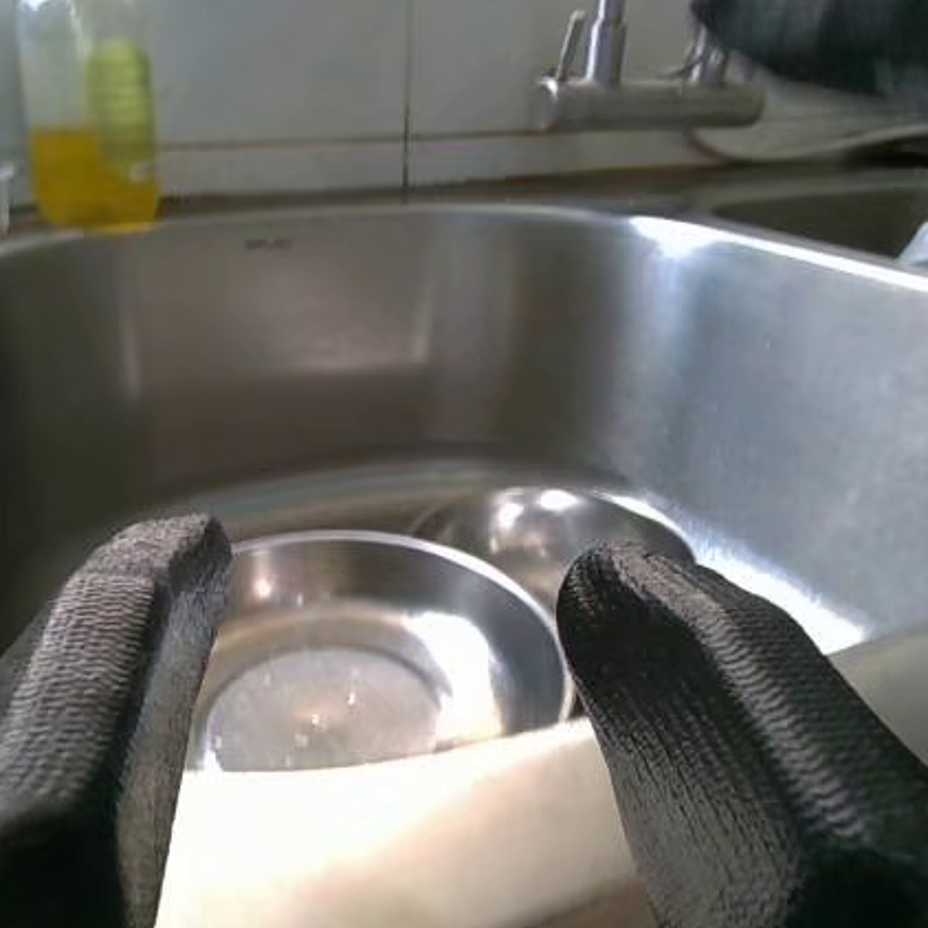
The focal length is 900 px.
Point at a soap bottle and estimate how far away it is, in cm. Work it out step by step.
Pixel: (89, 95)
Edges: (22, 92), (147, 80)
Size in pixels = sqrt((147 - 22)^2 + (92 - 80)^2) = 126 px
Real size ≈ 6.9 cm
Distance from the camera = focal length * real size / size in pixels = 900 * 6.9 / 126 = 49.3 cm
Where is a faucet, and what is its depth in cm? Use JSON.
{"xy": [597, 100], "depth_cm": 54.6}
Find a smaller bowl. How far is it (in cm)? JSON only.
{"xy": [366, 645], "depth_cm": 41.2}
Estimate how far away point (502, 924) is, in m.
0.103
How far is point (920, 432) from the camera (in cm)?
41.9
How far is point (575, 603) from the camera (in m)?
0.104
